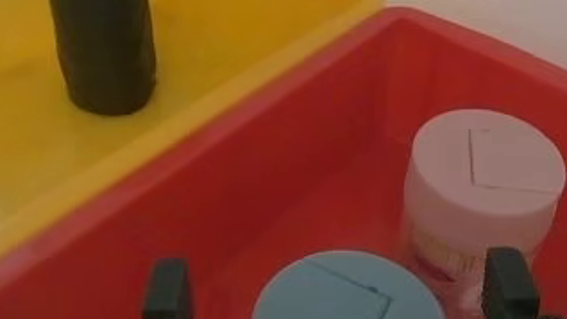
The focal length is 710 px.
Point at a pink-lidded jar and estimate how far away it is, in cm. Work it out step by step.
Position in the image: (485, 181)
Opposite edges: (404, 204), (535, 252)
Size in pixels = sqrt((535 - 404)^2 + (252 - 204)^2) = 140 px
Physical size ≈ 4.6 cm
Distance from the camera = focal length * physical size / size in pixels = 710 * 4.6 / 140 = 23.3 cm
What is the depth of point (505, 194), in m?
0.223
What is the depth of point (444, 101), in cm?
33.6
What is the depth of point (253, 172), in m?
0.283
